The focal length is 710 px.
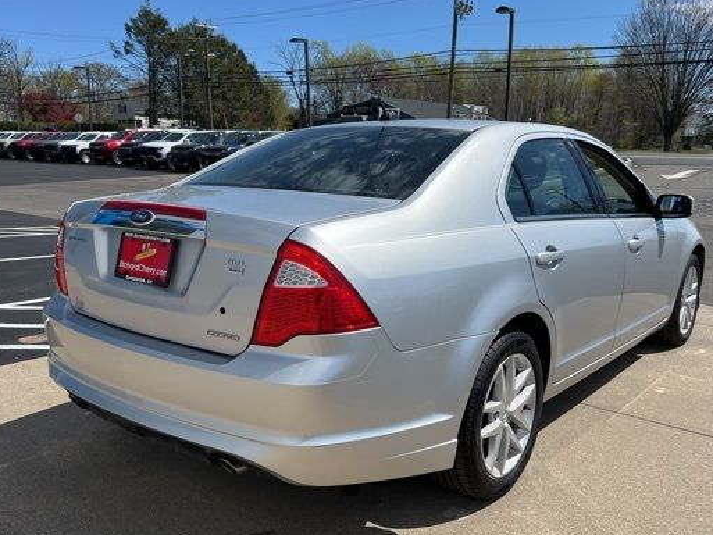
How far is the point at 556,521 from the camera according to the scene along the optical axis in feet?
9.44

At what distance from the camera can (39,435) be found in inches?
141

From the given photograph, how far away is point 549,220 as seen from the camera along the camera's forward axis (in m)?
3.35

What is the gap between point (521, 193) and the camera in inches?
128

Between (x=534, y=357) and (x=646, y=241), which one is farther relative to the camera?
(x=646, y=241)

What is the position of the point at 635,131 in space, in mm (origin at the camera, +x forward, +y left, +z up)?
(74759, -29273, 14261)

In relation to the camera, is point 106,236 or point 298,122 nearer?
point 106,236

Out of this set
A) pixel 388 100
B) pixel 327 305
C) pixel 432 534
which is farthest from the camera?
pixel 388 100

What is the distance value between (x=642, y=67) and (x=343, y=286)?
73.3m

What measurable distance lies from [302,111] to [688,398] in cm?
6890

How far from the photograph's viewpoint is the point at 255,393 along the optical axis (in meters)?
2.30

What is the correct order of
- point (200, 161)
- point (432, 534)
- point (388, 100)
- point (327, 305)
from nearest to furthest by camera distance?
point (327, 305) → point (432, 534) → point (200, 161) → point (388, 100)

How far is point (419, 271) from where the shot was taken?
2.51 meters

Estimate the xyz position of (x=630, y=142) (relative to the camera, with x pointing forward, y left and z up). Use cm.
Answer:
(7561, -2903, 1325)

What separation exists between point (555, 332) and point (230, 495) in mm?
1634

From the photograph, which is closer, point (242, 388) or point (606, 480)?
point (242, 388)

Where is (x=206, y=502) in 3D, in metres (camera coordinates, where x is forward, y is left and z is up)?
(2.97, 0.64, -1.00)

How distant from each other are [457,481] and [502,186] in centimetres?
127

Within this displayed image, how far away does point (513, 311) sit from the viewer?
9.43 ft

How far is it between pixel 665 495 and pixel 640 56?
70531 millimetres

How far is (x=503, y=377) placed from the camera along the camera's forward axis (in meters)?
2.95

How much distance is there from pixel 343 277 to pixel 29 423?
92.7 inches

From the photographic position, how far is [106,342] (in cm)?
271
